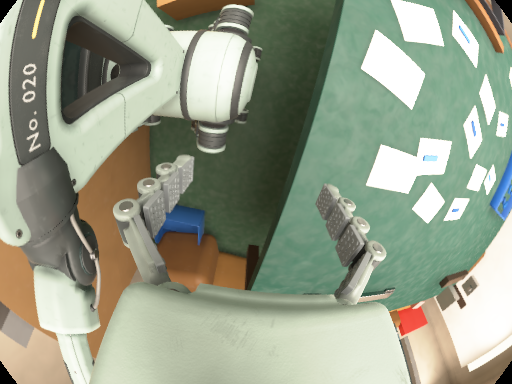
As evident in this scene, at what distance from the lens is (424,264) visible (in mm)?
529

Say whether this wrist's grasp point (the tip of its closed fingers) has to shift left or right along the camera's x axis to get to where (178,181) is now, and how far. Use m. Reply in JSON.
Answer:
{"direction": "left", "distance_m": 0.054}

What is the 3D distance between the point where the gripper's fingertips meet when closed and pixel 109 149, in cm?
20.7

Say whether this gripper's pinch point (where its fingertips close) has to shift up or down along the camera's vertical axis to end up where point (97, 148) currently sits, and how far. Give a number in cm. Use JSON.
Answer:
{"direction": "up", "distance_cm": 4.6}

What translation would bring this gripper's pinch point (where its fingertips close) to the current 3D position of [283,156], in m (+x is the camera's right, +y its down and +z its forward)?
(0.168, -0.212, 0.968)

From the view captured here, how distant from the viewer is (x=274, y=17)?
67.9cm

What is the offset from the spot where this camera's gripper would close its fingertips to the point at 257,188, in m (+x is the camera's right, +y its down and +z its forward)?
(0.008, -0.016, 1.090)

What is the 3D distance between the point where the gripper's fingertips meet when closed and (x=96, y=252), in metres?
0.224

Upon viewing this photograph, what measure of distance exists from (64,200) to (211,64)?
374 millimetres

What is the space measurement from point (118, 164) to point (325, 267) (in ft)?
3.382

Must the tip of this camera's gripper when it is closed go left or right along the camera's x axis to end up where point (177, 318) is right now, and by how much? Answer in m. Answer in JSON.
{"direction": "left", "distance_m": 0.019}

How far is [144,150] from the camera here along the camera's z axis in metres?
1.022

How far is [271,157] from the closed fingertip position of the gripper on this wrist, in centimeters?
99.9

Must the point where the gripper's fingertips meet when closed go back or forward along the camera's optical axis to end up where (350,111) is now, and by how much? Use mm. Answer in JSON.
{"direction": "forward", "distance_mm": 113}

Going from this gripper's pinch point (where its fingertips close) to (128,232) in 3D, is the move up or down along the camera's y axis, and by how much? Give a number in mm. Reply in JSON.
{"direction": "down", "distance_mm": 26}

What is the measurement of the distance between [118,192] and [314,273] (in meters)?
1.008

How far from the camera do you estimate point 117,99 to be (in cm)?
17.6

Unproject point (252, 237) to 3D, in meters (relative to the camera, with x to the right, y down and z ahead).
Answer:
(-0.029, 0.372, 1.480)

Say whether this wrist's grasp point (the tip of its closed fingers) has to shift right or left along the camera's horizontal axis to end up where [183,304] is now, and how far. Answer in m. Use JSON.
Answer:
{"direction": "left", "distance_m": 0.019}

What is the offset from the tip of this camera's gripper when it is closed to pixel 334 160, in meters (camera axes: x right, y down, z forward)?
(0.140, -0.050, 0.161)
